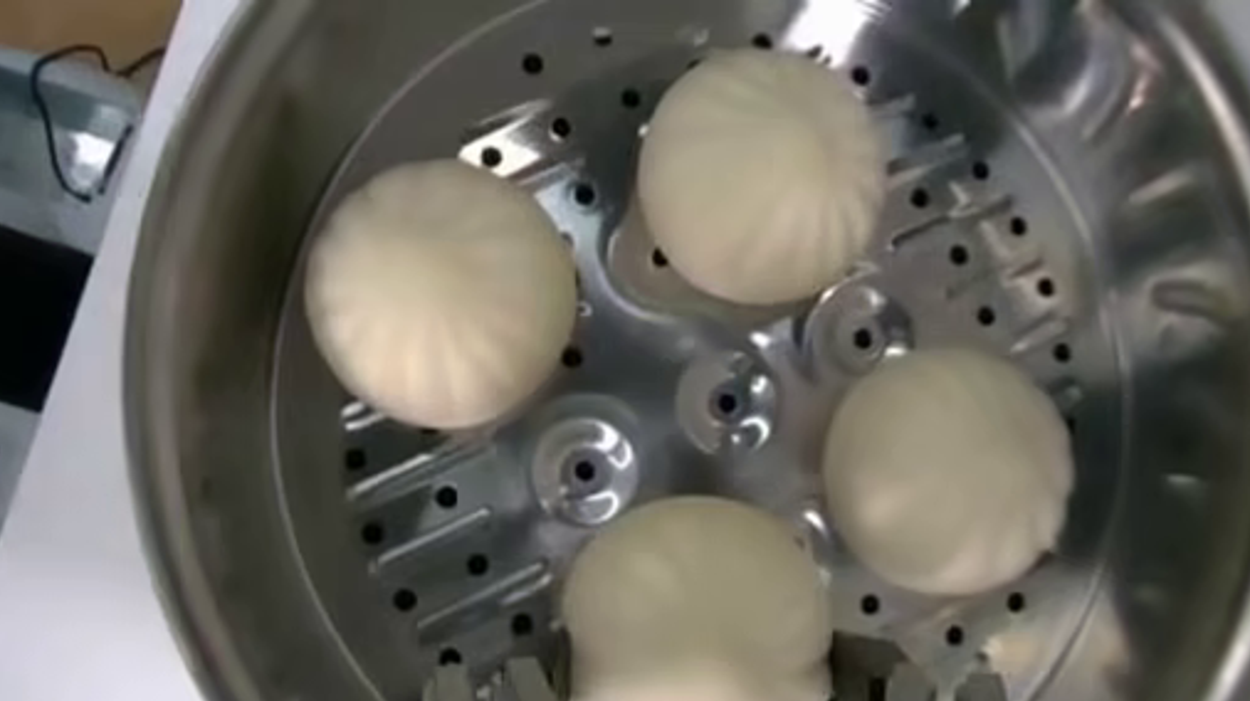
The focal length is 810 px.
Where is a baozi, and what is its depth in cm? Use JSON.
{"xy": [692, 588], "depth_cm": 22.0}
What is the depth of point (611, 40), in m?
0.267
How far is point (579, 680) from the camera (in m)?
0.221
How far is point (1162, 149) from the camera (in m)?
0.226
